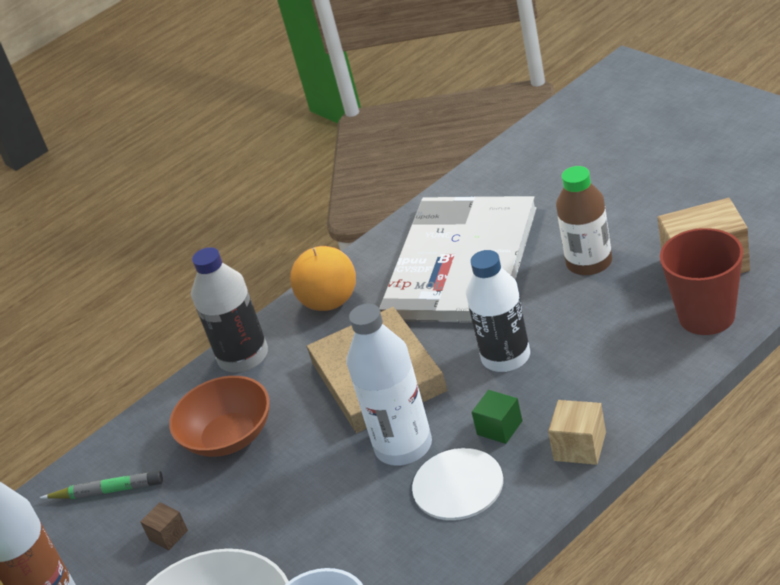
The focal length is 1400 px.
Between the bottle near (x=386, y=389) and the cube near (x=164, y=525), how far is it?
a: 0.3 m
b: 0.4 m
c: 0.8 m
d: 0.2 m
a
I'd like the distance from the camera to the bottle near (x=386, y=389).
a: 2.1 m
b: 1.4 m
b
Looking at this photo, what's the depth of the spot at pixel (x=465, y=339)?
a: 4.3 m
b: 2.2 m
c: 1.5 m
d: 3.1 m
c
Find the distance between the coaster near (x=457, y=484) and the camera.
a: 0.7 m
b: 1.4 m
b
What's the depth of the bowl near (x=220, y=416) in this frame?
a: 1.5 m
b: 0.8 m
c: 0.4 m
a
